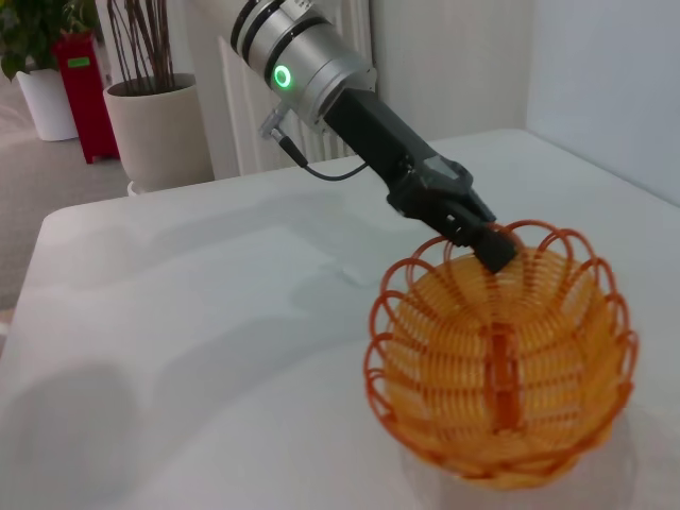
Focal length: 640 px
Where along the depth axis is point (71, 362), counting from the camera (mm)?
468

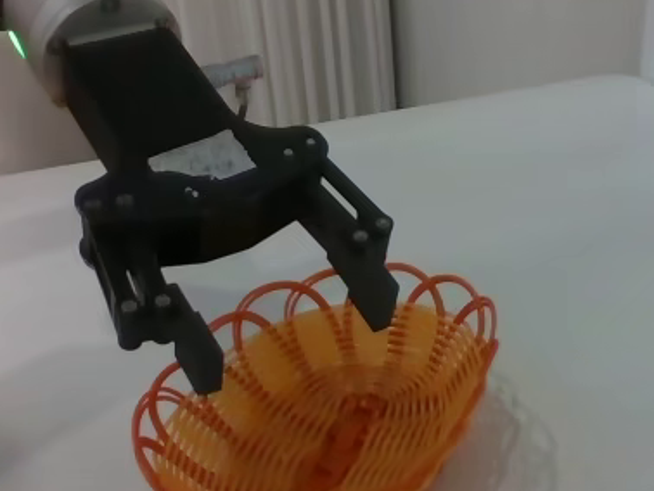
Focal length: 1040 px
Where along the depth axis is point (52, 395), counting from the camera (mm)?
488

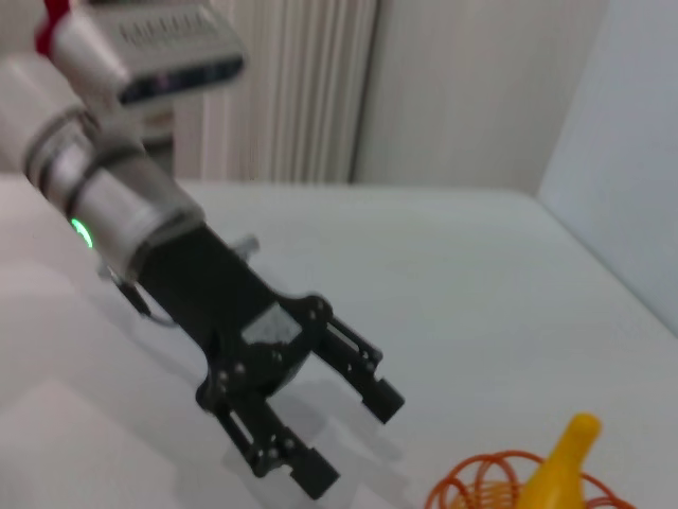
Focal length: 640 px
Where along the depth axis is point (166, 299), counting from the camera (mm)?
308

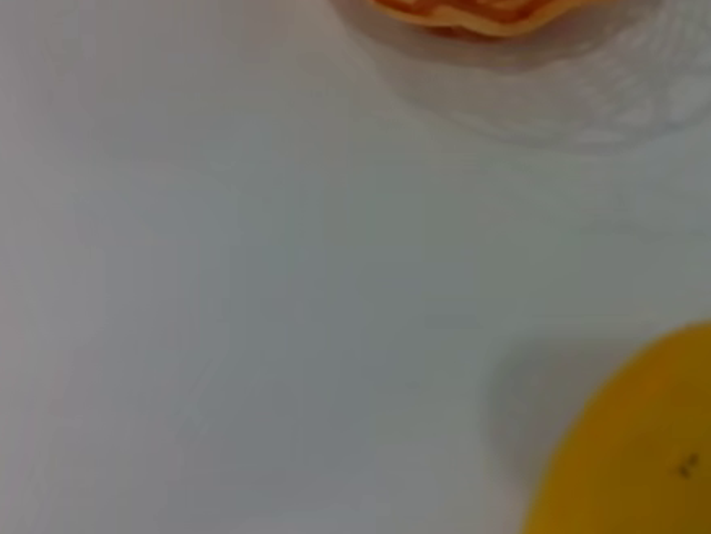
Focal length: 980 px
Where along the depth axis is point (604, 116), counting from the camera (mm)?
254

